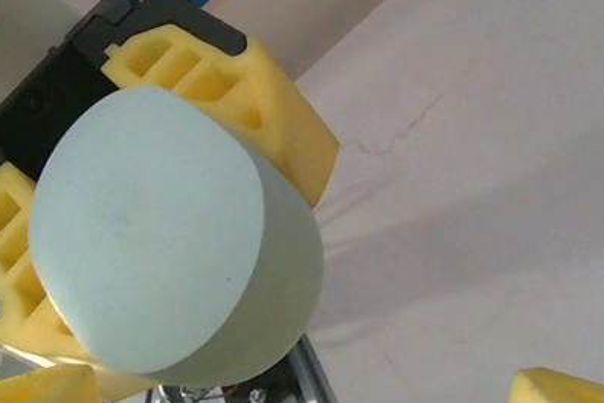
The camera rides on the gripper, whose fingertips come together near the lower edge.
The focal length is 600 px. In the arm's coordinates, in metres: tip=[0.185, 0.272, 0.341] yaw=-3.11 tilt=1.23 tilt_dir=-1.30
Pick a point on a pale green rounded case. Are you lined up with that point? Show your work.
Pale green rounded case: pixel (167, 241)
Spot straight below the gripper: (303, 394)
Offset right in the image: about -0.007 m
Offset up in the image: about 0.017 m
Image right, in the arm's axes = (cos(yaw), sin(yaw)) = (cos(-3.11), sin(-3.11)) = (-1.000, -0.032)
Image up, in the arm's axes = (-sin(yaw), cos(yaw)) = (0.032, -1.000)
Move = offset right * image right + offset up * image up = -0.007 * (-1.000, -0.032) + 0.017 * (0.032, -1.000) = (0.008, -0.017) m
New position = tip + move = (0.185, 0.272) + (0.008, -0.017) = (0.193, 0.255) m
Distance to move = sqrt(0.008^2 + (-0.017)^2) = 0.019 m
Lined up (within 0.02 m)? 0.019 < 0.02, so yes
